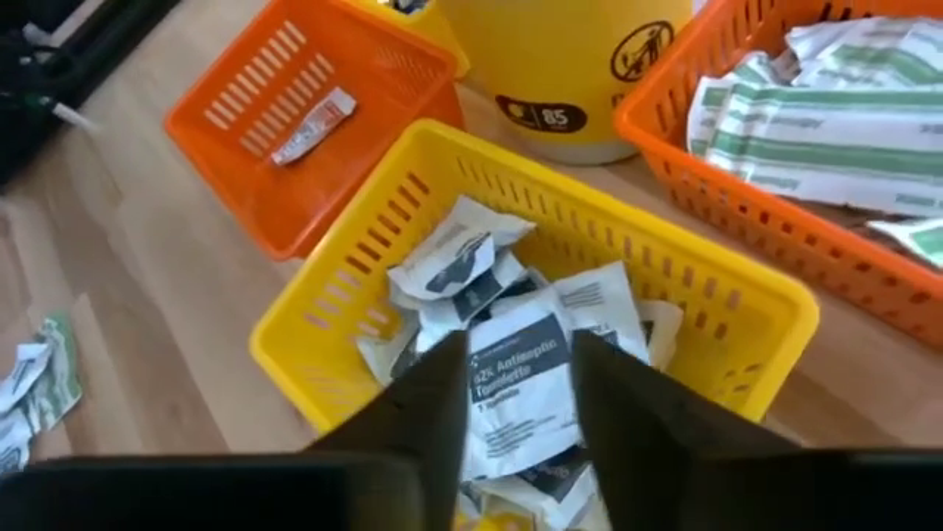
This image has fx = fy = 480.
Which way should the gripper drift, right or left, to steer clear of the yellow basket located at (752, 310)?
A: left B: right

A

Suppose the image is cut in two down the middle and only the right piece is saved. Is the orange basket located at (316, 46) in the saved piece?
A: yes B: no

B

